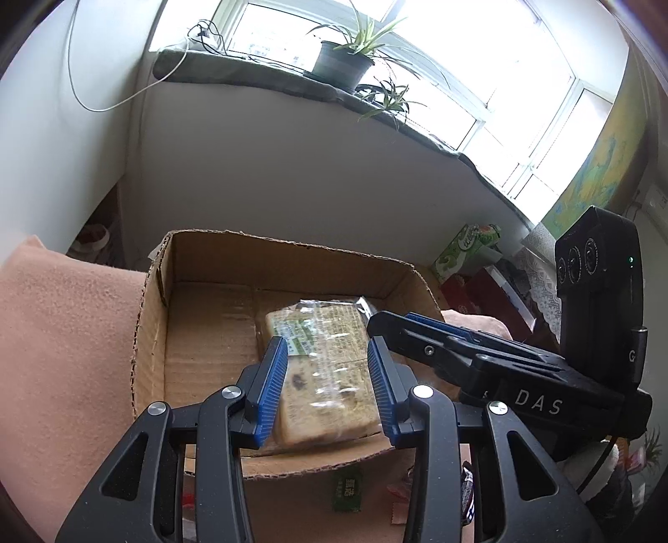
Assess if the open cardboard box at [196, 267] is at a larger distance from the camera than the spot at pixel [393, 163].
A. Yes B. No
B.
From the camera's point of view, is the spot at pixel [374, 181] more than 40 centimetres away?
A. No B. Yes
B.
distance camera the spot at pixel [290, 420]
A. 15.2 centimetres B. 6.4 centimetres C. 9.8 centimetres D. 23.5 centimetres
A.
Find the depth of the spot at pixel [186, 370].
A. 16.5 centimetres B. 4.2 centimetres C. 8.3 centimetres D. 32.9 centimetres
A.
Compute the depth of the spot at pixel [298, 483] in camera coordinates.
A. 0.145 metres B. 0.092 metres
A.
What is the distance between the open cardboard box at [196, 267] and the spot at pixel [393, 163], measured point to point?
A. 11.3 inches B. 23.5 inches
B.
